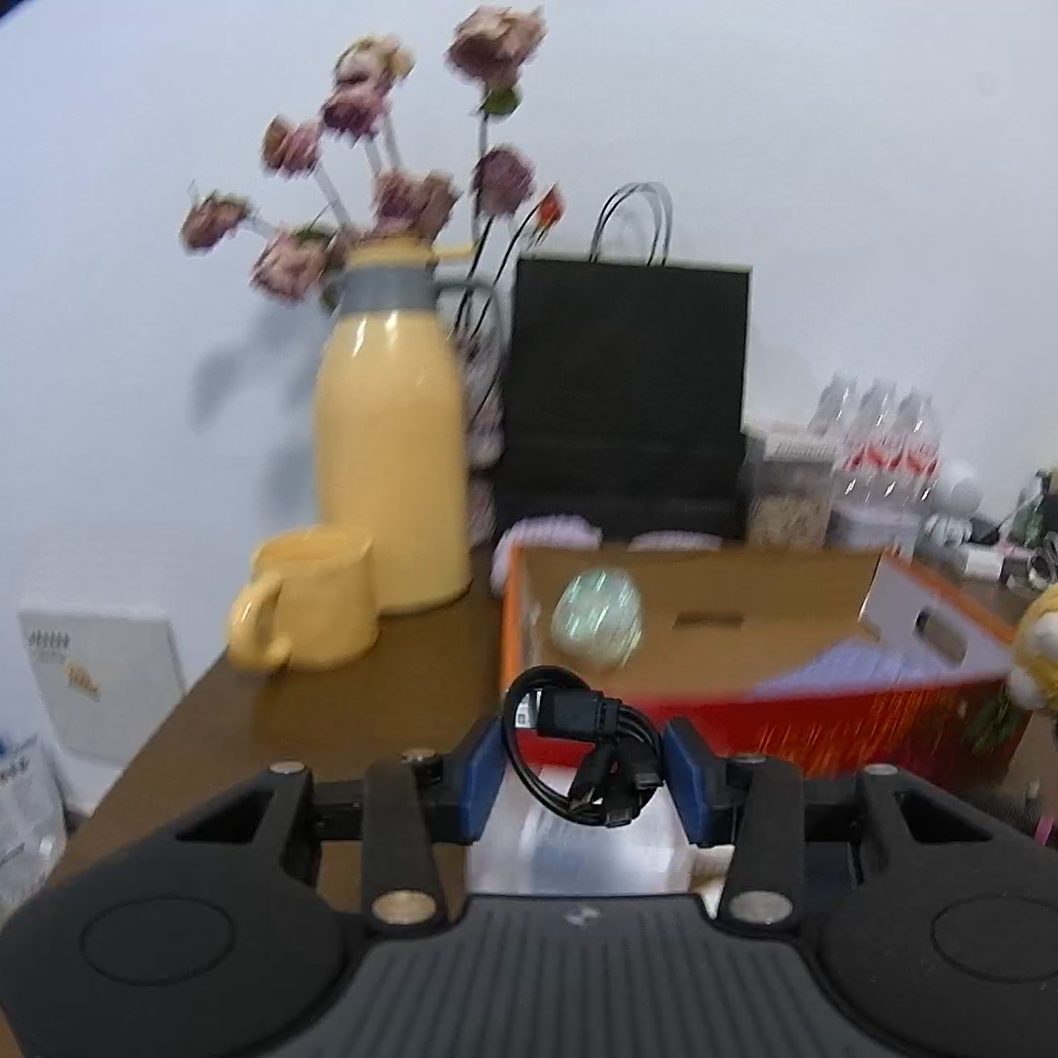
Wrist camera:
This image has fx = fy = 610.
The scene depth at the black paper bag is 60.4 centimetres.
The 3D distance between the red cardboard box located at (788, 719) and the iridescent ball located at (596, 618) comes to 16.1 centimetres.
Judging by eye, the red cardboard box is 27.1 centimetres from the camera.
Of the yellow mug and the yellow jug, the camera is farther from the yellow jug.
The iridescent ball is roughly 6.2 centimetres across.
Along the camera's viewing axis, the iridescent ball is 39.9 centimetres out.
